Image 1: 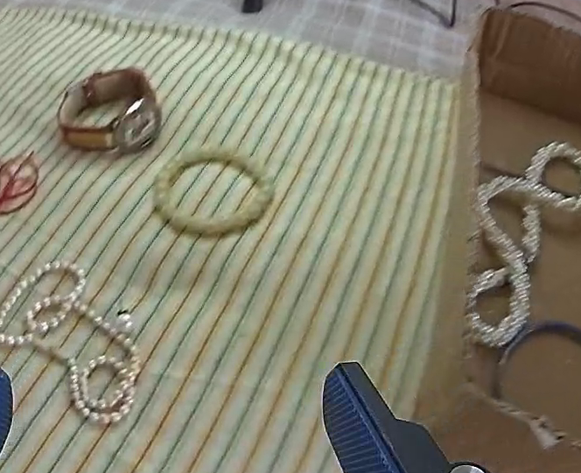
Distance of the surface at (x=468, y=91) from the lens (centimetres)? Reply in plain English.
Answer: Maybe 26.5cm.
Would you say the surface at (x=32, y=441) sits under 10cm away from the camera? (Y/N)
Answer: N
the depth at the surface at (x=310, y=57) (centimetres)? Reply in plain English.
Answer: 34.3cm from the camera.
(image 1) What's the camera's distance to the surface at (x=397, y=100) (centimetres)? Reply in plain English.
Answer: Its depth is about 33.1cm.
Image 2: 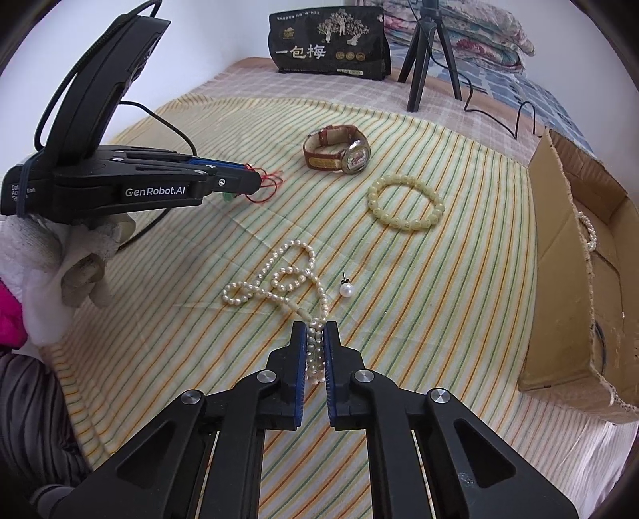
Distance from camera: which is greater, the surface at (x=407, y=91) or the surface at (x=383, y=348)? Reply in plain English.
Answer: Farther: the surface at (x=407, y=91)
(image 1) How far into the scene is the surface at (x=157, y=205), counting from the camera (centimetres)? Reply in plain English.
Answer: The camera is 26.1cm from the surface at (x=157, y=205).
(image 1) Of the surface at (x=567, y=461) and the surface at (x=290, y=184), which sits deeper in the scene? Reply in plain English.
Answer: I'd go with the surface at (x=290, y=184).
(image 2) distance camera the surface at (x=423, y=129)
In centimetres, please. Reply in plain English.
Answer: Estimated at 22.3cm.
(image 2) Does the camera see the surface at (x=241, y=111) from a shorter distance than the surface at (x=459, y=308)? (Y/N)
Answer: N
